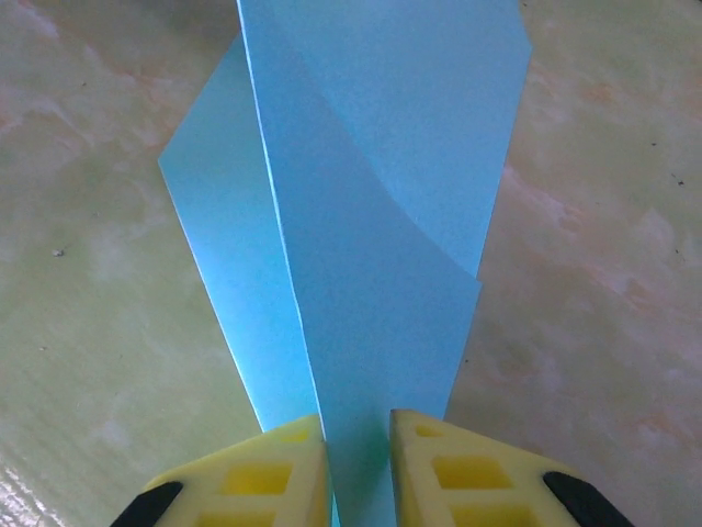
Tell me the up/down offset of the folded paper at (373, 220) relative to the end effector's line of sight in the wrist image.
In the wrist camera image, the vertical offset of the folded paper at (373, 220) from the gripper's pointing line is 1.5 inches up.

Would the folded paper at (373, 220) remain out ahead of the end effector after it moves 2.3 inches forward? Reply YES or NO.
NO.

